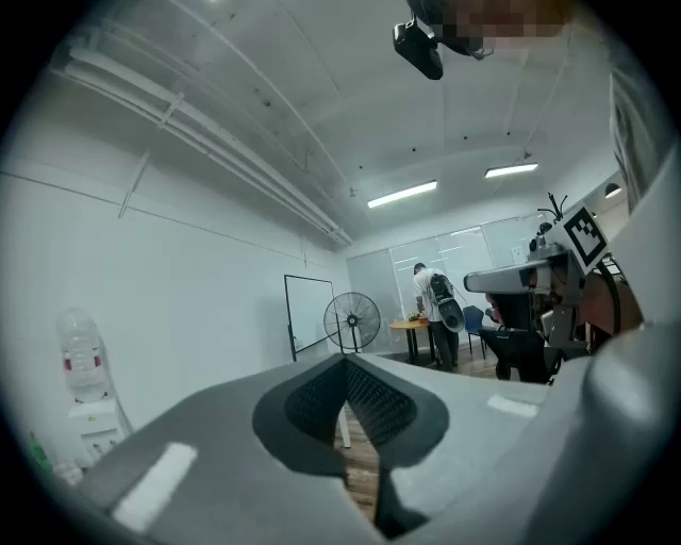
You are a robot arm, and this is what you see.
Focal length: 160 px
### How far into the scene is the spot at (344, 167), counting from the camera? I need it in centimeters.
266.8

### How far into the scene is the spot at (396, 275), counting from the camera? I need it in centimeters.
333.5

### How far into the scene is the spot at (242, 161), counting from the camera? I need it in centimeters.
123.5

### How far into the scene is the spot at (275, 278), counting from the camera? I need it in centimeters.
199.1

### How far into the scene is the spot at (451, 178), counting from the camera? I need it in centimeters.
290.8

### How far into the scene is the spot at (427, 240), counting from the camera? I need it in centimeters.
315.4

